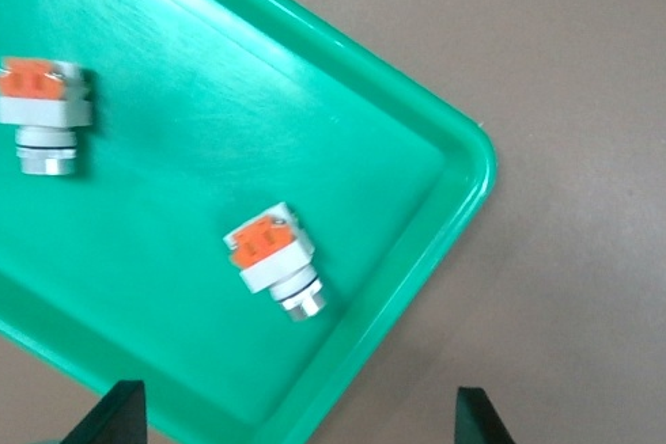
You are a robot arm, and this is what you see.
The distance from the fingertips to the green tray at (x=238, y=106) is 18.9 cm.
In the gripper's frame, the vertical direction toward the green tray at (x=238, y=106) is up.
